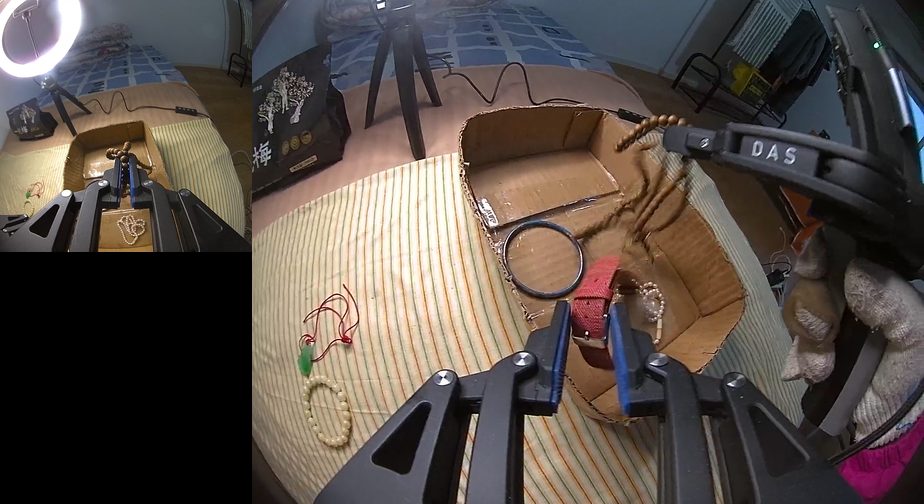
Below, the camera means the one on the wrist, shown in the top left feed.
Please tell me the depth of the wooden beads at pixel <124, 155> as seen from the camera. I need it in meters. Number only. -> 0.124
Can you tell how far the black pouch at pixel <29, 118> is from the camera? I need it in meters. Number only. -> 0.332
Is pixel <169, 36> more distant from the camera than 0.65 m? (yes/no) -> Yes.
depth check: pixel <115, 114> beyond the box at pixel <75, 153>? (yes/no) -> Yes.
I need to know if pixel <119, 176> is closer than 0.04 m to the camera. (yes/no) -> No.
What depth does the camera see pixel <39, 181> at? I need it in meters. Number only. -> 0.252
